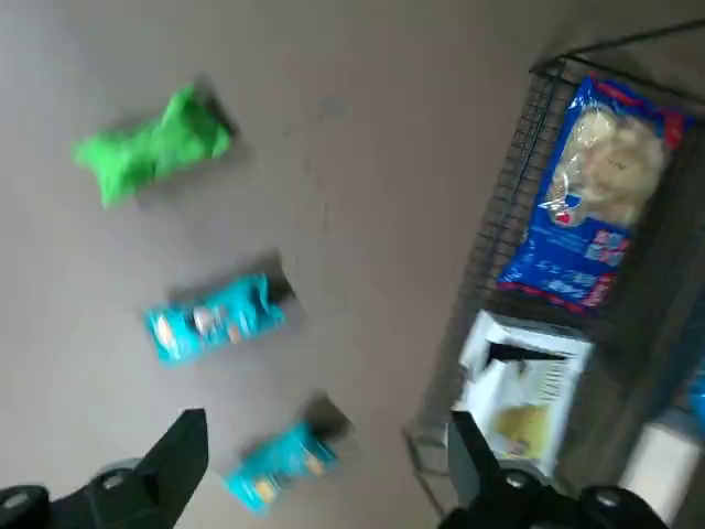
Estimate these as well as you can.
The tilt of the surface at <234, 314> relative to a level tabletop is 6°.
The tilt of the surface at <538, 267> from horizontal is 17°.
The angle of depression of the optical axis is 76°.
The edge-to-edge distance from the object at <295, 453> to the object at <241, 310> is 110 mm.
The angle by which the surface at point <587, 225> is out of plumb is 84°.
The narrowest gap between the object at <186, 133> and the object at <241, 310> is 102 mm.
